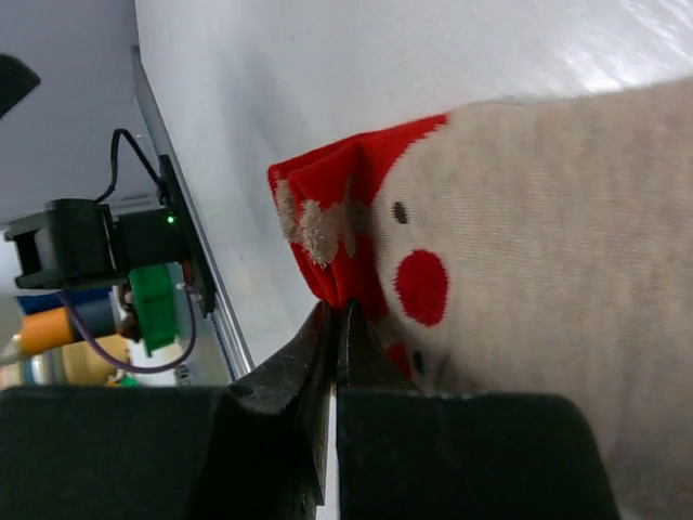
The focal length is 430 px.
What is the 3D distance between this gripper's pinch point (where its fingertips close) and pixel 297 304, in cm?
9.3

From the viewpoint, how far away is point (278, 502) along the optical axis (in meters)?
0.06

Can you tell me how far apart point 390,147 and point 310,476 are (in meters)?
0.09

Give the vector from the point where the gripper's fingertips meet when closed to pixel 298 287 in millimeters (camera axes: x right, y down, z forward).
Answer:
(-26, -2, 81)

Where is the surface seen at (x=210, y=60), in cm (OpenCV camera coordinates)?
(-9.6, -13.1, 28.1)

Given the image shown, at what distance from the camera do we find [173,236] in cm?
46.2

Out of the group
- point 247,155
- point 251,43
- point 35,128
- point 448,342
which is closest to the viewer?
point 448,342

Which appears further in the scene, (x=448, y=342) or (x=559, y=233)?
(x=448, y=342)

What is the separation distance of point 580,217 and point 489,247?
22 millimetres

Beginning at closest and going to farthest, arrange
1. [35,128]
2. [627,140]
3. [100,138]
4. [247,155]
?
[627,140]
[247,155]
[35,128]
[100,138]

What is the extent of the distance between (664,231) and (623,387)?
0.03m

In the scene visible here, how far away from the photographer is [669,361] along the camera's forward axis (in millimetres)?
75

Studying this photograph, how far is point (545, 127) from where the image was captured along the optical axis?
0.08 meters

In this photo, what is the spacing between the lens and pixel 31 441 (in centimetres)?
3.1

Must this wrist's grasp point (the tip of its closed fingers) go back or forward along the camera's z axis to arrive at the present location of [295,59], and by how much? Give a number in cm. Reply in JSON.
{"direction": "forward", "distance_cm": 2.7}

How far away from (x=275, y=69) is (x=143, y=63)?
1.505 feet

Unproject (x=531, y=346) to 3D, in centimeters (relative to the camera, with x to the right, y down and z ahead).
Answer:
(4.0, 2.0, 9.5)

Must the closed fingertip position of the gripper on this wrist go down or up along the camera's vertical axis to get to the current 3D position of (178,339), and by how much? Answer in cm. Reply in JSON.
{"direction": "down", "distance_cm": 16.1}

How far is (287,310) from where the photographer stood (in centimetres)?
25.4

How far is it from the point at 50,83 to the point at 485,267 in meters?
0.69

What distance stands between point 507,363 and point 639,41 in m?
0.07

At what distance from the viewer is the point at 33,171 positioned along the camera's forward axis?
662mm

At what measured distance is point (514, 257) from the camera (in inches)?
3.70

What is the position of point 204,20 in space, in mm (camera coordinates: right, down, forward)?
(-99, -155, 275)

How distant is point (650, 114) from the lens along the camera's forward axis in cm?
7.0

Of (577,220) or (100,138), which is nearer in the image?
(577,220)

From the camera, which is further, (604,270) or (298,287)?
(298,287)
